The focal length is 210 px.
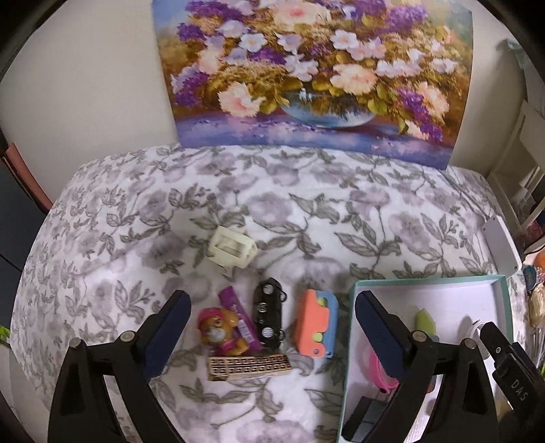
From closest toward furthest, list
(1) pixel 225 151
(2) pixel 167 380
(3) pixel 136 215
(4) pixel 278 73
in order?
(2) pixel 167 380, (4) pixel 278 73, (3) pixel 136 215, (1) pixel 225 151

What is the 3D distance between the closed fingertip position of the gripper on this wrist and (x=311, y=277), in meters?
0.12

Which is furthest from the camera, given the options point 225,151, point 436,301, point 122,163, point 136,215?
point 122,163

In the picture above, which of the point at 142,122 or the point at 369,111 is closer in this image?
the point at 369,111

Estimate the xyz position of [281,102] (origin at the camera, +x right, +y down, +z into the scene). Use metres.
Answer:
(0.018, -0.230, 0.313)

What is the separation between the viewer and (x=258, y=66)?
0.27 m

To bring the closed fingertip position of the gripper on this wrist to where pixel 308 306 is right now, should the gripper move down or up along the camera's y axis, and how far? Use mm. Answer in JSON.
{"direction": "down", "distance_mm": 39}

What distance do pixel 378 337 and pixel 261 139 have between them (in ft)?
1.25

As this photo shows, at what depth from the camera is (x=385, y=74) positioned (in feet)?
0.76

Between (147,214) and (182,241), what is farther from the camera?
(147,214)

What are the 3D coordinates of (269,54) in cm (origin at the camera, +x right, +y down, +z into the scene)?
(-0.3, -29.2, 24.7)

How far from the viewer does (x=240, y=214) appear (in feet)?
0.93

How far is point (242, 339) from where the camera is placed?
6.94 inches

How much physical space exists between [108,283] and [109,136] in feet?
1.53

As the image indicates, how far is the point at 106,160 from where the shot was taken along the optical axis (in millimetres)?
455

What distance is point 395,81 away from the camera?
23.4 cm

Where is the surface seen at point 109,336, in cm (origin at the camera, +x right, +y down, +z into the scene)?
(-22.8, 14.4, 20.1)

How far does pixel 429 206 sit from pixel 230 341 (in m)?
0.35

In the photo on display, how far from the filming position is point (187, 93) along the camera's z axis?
31.3 cm

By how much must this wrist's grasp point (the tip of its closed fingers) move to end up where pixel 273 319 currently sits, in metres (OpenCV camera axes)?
(0.002, 0.047, 0.059)

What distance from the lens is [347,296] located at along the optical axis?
0.22 m

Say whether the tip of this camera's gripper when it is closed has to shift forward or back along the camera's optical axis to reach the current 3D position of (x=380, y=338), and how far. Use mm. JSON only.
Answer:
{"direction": "back", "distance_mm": 53}

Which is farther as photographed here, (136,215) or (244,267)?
(136,215)

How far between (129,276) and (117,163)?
371 millimetres

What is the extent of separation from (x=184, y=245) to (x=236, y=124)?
248 mm

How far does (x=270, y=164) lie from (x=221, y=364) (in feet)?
1.01

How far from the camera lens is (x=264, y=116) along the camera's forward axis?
339mm
